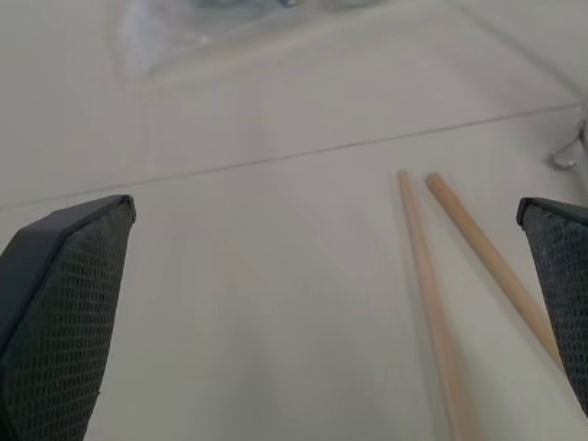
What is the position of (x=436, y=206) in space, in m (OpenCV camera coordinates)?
(0.069, -0.007, 0.281)

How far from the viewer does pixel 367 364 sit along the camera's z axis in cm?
22.5

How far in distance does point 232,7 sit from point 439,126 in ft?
0.639

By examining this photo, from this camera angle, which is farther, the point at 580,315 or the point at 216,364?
the point at 216,364

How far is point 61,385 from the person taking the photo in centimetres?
7.1

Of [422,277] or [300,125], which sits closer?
[422,277]

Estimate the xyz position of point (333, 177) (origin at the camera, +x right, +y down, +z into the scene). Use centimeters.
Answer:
(2.1, -2.3, 30.2)

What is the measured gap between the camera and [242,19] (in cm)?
41.9

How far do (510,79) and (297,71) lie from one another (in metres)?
0.135

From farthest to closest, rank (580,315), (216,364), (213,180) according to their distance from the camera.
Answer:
(213,180), (216,364), (580,315)

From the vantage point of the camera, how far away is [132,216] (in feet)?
0.340

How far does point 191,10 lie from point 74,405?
1.312 ft

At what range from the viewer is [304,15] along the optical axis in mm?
424

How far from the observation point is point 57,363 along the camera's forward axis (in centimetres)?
7.0

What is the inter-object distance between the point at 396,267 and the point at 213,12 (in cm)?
26.6

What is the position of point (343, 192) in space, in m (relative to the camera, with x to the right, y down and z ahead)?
(0.025, -0.015, 0.294)

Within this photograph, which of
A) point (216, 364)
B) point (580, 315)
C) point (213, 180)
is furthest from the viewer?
point (213, 180)

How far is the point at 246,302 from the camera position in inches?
9.72

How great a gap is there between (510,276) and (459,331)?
0.037m

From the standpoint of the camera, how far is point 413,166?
0.304 metres

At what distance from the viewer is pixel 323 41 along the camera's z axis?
1.315 feet

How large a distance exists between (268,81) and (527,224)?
0.957ft

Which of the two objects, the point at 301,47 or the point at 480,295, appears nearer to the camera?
the point at 480,295
